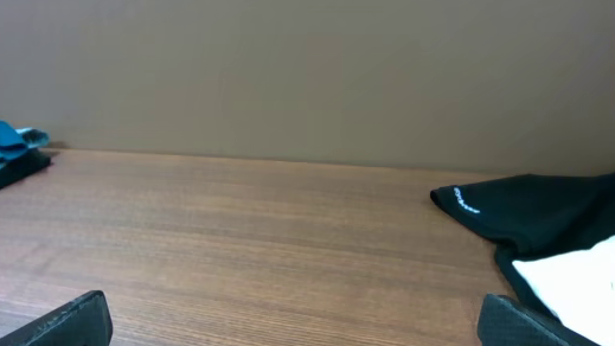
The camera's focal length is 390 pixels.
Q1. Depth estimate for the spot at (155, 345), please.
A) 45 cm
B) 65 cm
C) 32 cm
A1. C) 32 cm

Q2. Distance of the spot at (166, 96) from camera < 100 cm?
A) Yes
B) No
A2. A) Yes

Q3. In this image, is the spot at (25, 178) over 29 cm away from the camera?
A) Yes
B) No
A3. A) Yes

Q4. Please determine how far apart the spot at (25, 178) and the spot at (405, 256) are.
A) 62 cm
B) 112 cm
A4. A) 62 cm

